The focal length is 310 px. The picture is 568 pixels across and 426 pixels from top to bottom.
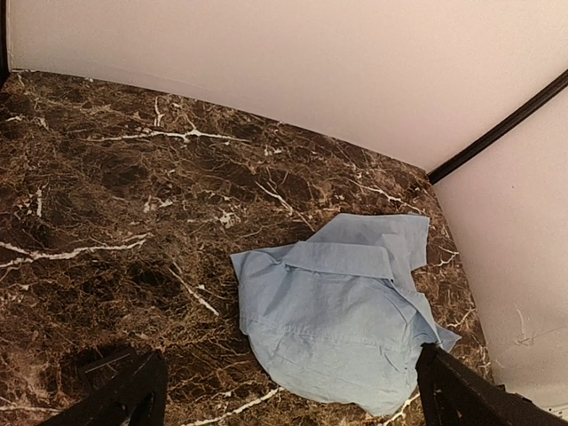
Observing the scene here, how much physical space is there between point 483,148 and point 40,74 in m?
1.139

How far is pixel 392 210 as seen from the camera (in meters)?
0.691

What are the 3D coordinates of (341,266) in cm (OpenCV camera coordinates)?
(8.1, 7.4, 39.4)

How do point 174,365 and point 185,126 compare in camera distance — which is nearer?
point 174,365

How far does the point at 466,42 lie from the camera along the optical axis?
48.6cm

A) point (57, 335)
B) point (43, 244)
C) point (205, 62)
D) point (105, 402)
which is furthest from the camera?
point (205, 62)

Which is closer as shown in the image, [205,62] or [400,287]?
[400,287]

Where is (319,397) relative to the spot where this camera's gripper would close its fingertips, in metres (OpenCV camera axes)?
(0.047, 0.175, 0.233)

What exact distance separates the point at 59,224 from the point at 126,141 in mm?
165

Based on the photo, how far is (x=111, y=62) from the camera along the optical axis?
1.361 ft

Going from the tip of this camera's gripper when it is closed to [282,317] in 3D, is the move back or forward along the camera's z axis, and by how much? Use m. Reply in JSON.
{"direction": "forward", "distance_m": 0.256}

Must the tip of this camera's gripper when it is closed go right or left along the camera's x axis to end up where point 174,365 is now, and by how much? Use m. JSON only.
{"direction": "left", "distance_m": 0.123}

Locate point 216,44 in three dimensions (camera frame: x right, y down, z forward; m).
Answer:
(-0.103, -0.272, 0.443)

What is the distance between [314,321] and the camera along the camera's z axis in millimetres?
345

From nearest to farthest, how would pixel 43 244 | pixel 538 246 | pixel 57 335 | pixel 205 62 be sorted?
pixel 57 335
pixel 43 244
pixel 205 62
pixel 538 246

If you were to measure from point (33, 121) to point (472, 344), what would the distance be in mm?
1033

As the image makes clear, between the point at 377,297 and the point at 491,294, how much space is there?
0.640 metres

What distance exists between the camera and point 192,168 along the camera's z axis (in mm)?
451

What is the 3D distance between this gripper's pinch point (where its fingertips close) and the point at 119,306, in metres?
0.287

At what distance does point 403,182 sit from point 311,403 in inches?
24.56

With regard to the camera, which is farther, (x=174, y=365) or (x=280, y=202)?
(x=280, y=202)

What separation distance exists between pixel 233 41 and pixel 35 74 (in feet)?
1.143

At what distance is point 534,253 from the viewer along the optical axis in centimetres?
63.4

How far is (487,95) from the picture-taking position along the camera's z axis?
0.636 m

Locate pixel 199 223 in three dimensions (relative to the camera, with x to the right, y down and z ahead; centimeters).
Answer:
(-11.2, 1.7, 41.3)

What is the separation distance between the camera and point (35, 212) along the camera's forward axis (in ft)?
0.957

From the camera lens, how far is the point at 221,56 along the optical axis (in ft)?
1.521
